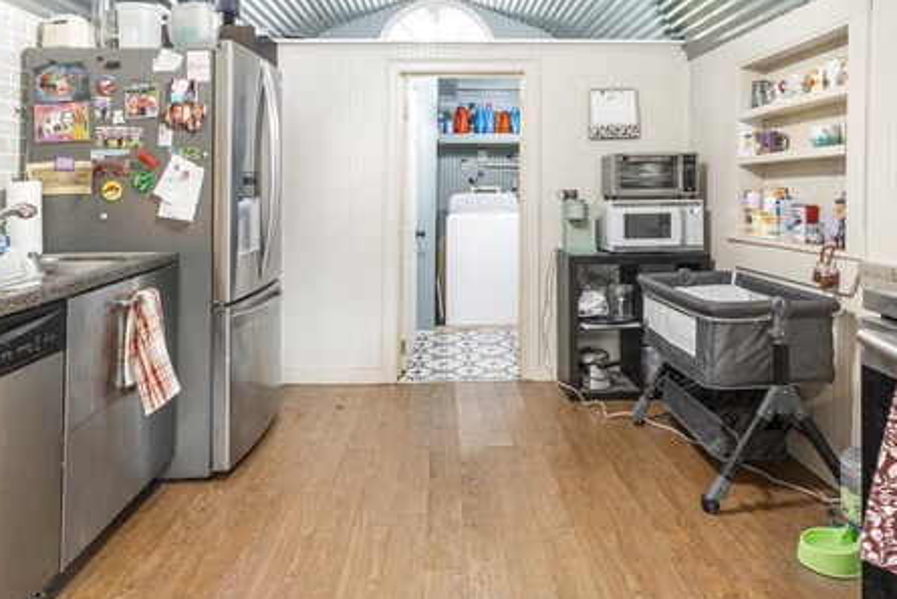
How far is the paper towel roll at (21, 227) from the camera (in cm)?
236.5
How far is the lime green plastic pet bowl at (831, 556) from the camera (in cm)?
203.5
